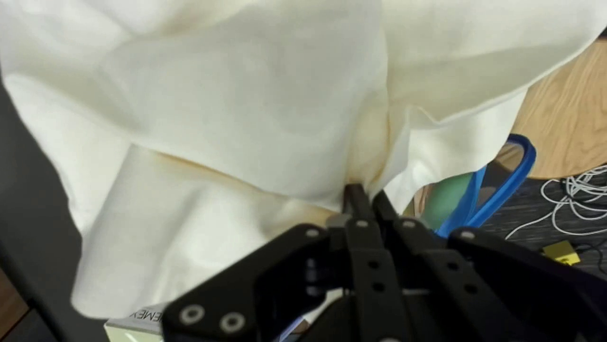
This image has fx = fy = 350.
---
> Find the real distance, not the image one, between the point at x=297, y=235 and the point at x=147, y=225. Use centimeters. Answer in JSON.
{"result_cm": 9.3}
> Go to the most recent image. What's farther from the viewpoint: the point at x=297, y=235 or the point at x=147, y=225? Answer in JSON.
{"result": "point at x=147, y=225"}
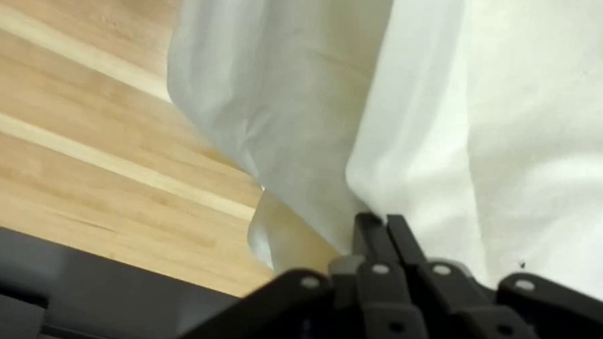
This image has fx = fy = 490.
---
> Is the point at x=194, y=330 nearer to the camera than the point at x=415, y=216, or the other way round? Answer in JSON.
{"result": "point at x=194, y=330"}
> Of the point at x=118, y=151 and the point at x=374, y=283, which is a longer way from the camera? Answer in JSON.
{"result": "point at x=118, y=151"}
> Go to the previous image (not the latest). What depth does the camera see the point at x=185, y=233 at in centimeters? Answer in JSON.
{"result_cm": 17.0}
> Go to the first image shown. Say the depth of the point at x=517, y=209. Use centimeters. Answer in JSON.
{"result_cm": 179.2}
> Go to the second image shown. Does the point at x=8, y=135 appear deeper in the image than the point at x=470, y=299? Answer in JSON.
{"result": true}
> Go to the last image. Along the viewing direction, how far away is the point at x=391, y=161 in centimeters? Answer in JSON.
{"result_cm": 15.8}
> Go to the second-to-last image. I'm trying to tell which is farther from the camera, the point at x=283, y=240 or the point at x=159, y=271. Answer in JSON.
{"result": "point at x=159, y=271"}
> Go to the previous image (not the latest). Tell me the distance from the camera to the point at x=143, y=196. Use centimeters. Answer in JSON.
{"result_cm": 17.1}
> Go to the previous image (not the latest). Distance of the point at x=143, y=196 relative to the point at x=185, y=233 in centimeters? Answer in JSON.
{"result_cm": 2.8}
